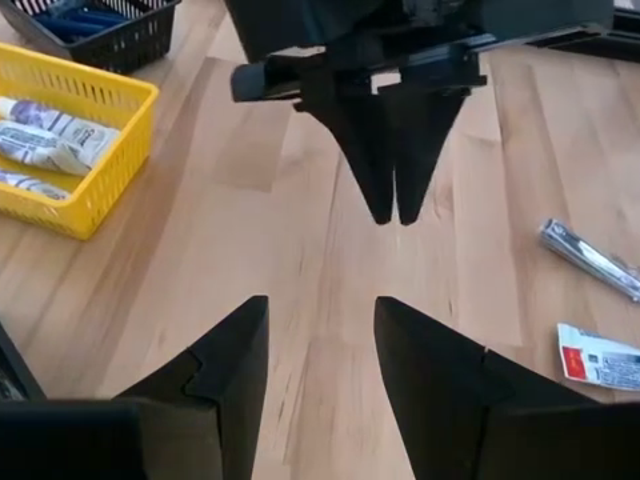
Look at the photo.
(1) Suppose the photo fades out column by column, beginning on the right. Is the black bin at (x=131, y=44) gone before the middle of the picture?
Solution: No.
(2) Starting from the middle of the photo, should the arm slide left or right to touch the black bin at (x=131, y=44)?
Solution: Left.
